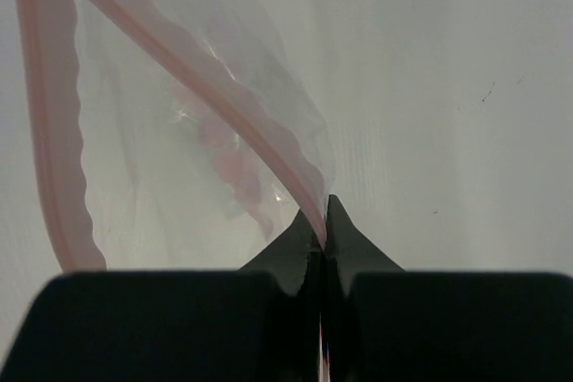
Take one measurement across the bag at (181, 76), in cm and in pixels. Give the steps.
Real size ≈ 20.9 cm
Endpoints: (29, 98), (287, 62)
Size in the image = sqrt((287 - 29)^2 + (98 - 62)^2) = 260 px
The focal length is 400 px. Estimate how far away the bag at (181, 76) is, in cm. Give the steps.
Depth = focal length * real size / size in the image = 400 * 20.9 / 260 = 32.2 cm
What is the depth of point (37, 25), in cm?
30.1
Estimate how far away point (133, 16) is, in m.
0.313
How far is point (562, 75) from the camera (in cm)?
41.0
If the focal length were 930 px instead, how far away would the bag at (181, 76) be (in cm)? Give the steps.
Depth = focal length * real size / size in the image = 930 * 20.9 / 260 = 74.8 cm
